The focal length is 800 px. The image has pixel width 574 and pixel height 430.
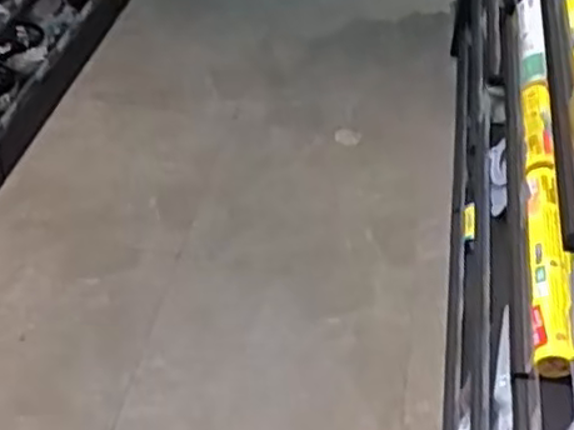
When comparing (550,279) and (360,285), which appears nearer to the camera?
(550,279)

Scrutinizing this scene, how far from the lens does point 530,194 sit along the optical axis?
120.0 cm

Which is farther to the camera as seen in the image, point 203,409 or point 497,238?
point 203,409

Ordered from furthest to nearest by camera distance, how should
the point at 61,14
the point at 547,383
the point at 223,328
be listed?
the point at 61,14
the point at 223,328
the point at 547,383

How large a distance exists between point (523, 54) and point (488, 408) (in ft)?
1.999

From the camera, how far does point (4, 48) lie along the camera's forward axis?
2.405 meters

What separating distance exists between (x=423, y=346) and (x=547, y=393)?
2.646 ft

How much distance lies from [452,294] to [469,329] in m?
0.168

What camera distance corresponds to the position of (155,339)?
1.810 meters

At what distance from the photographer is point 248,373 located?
5.837ft

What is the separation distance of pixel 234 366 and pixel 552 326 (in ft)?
3.056

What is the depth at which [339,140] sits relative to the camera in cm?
234.6

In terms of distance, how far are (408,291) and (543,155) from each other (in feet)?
2.407

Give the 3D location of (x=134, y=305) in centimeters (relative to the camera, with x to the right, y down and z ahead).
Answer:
(-35.4, 21.0, 187.1)

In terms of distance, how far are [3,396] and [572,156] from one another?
1.315 meters

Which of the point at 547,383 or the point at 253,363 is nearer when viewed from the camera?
the point at 547,383

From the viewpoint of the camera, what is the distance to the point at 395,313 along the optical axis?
72.87 inches

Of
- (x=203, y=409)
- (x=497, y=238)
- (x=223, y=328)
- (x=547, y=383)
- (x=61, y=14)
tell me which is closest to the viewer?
(x=547, y=383)

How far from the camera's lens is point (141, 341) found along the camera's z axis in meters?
1.804

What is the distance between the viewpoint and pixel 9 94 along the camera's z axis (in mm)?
2263

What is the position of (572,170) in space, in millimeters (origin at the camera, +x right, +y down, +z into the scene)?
(320, -50, 896)

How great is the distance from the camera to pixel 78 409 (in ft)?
5.567

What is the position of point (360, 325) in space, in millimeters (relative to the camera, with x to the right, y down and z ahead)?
(170, 255, 1850)
